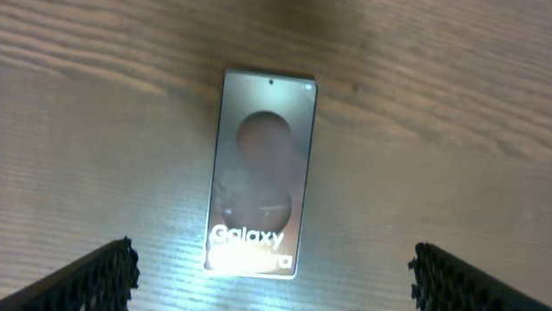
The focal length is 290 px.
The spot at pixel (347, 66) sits 24.5 cm from the camera.
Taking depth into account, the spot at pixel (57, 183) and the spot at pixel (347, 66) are 25.1 cm apart.
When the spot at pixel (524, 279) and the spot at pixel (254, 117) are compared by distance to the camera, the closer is the spot at pixel (254, 117).
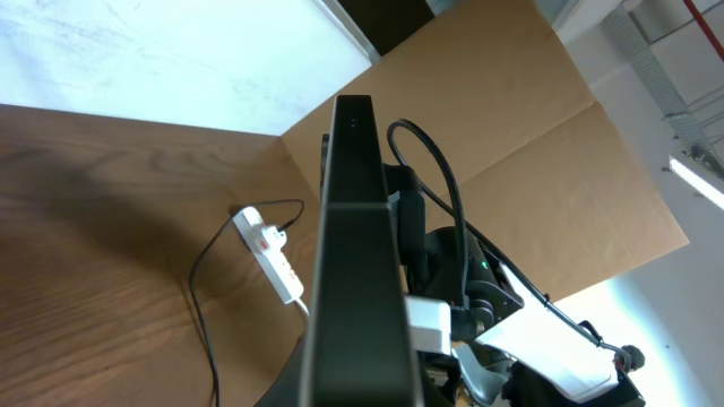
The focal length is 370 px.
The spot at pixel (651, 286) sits 299.0 cm from the camera.
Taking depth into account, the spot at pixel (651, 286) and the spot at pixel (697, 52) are 179.0 cm apart.
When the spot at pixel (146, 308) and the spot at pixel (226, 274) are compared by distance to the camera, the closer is the spot at pixel (146, 308).
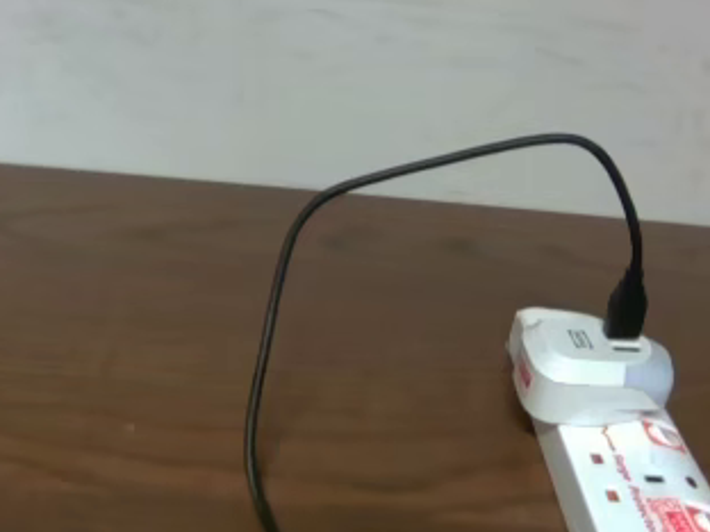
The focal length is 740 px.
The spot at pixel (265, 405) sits 37.5 cm from the camera.
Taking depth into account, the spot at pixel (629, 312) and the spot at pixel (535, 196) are 29.8 cm apart.
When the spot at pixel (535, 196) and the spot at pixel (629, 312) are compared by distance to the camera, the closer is the spot at pixel (629, 312).
